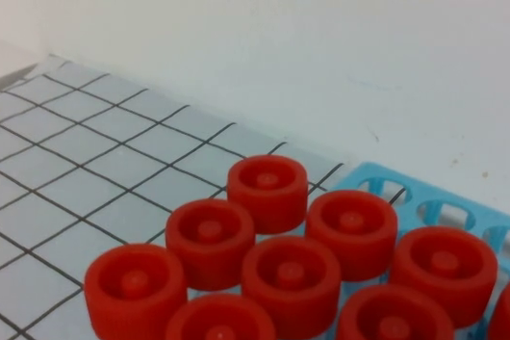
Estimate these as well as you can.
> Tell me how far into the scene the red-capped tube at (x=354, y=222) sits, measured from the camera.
It's 17.3 cm away.
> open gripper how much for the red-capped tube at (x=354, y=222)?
2.5 cm
